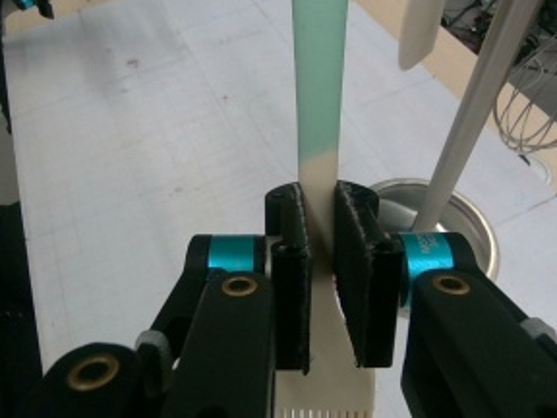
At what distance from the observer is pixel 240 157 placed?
1.543 ft

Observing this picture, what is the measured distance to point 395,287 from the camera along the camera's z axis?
0.08 m

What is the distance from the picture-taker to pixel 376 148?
0.47 metres

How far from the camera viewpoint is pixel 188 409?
4.6 cm

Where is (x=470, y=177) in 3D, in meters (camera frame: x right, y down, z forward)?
(0.200, -0.033, 0.437)

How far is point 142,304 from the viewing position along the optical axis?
15.09 inches

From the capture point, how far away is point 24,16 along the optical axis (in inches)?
26.37

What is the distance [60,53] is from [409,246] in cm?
66.1

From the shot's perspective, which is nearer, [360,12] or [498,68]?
[498,68]

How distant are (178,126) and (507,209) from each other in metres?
0.37

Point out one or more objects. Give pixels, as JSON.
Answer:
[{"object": "wire whisk", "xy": [556, 76]}]

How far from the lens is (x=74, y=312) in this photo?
1.255 feet

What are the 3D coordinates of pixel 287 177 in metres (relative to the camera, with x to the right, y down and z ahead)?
(0.009, -0.034, 0.452)

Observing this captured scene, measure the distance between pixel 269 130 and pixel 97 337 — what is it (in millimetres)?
280

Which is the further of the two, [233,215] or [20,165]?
[20,165]

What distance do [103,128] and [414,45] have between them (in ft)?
1.32

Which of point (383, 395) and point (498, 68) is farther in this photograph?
point (383, 395)

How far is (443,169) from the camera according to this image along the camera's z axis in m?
0.30
